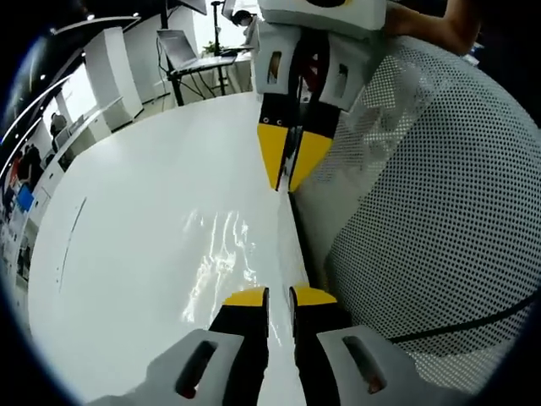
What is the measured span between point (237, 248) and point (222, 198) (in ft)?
0.300

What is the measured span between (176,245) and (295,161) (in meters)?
0.206

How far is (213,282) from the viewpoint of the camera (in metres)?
0.195

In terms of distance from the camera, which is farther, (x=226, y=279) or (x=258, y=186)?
(x=258, y=186)

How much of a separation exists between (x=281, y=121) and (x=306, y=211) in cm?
15.3

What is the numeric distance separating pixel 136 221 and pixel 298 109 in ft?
1.049

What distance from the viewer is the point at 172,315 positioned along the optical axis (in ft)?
0.542

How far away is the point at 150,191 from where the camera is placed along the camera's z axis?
0.296 m

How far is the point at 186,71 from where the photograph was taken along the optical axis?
20.31 inches

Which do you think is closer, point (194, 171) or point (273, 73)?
point (273, 73)

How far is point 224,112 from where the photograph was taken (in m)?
0.488

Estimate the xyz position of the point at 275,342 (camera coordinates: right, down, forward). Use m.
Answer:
(0.001, 0.151, 0.151)

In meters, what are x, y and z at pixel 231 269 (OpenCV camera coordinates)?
(-0.054, 0.082, 0.207)

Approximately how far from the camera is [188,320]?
0.163 metres

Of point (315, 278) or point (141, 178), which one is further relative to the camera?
point (141, 178)

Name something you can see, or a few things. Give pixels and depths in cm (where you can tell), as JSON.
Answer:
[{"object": "clear bag", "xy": [221, 254]}, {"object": "worktop", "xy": [135, 203], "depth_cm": 28.0}]

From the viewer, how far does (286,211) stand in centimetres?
25.6

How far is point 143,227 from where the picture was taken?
24.6 cm
